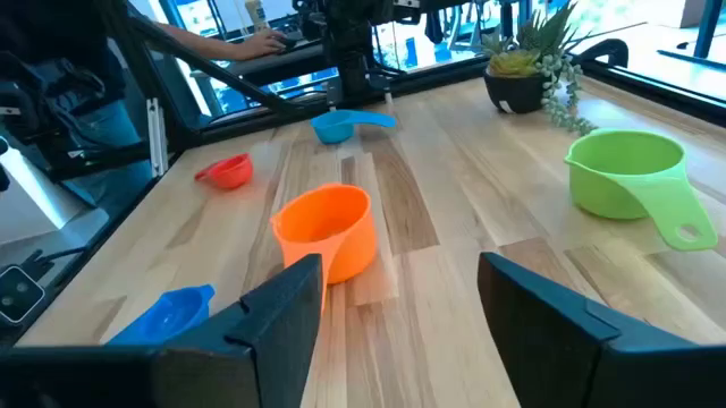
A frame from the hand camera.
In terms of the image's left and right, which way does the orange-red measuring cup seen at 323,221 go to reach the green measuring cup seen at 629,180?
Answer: right
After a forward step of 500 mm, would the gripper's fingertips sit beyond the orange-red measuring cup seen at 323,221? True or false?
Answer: true
